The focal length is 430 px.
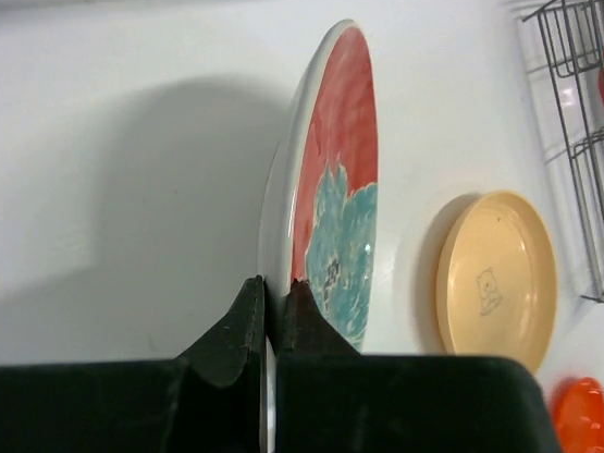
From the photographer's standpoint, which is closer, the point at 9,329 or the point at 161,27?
the point at 9,329

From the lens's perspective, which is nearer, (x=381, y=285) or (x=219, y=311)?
(x=219, y=311)

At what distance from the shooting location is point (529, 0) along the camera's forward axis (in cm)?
52.1

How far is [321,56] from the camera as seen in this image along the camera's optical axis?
0.167 metres

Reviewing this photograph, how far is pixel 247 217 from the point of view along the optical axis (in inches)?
11.17

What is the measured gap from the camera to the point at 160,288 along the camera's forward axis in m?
0.248

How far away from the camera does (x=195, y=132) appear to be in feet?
0.874

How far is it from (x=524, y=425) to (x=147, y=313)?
239 millimetres

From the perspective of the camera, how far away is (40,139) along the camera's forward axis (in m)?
0.218

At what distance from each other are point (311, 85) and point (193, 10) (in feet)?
0.529

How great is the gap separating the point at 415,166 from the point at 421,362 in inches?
14.49

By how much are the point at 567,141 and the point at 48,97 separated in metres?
0.587

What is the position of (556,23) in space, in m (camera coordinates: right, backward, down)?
(0.330, -0.553, -0.263)

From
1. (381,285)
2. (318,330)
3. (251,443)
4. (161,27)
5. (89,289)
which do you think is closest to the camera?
(251,443)

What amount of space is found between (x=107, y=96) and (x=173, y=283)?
0.112 metres

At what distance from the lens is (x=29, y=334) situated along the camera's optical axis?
0.209m

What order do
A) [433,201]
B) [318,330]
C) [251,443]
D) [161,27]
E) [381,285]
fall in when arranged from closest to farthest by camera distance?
[251,443] < [318,330] < [161,27] < [381,285] < [433,201]

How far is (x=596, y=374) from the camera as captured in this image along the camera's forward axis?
1.899 ft

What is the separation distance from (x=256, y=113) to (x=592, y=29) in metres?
0.605

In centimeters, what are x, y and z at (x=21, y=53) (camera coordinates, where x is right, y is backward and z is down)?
(-14.2, -21.6, -8.7)

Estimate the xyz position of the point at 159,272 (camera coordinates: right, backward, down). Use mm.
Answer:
(-83, -248, 27)

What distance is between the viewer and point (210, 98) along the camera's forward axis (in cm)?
27.4
